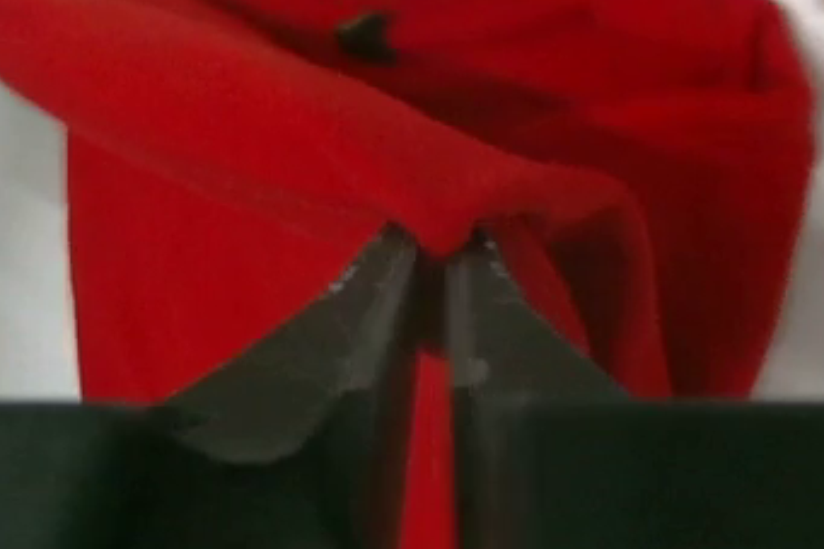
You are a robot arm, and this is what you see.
With respect to the fingers, the red cloth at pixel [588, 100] is located on the right.
The fingertips would draw even with the red cloth after a forward move of 62 mm.
